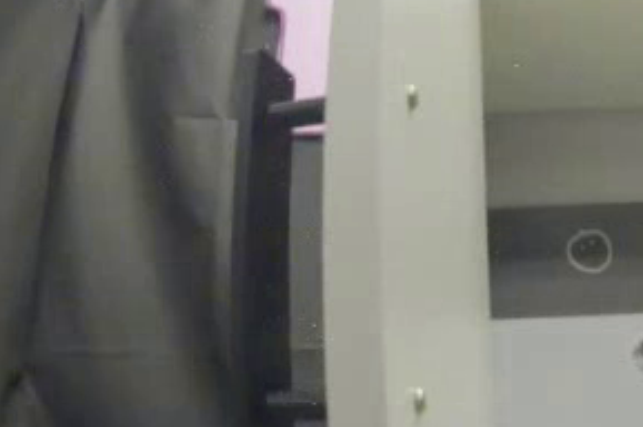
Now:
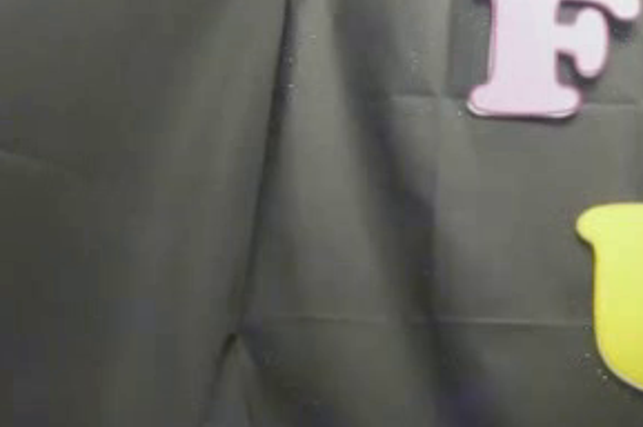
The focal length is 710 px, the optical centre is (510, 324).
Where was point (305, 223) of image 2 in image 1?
[86, 253]
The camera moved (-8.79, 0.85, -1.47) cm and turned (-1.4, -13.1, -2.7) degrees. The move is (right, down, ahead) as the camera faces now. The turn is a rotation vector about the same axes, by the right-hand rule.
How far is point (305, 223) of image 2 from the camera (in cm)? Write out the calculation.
Match in image 1: (86, 253)
Lens distortion: too large to triangulate
Depth: about 107.8 cm
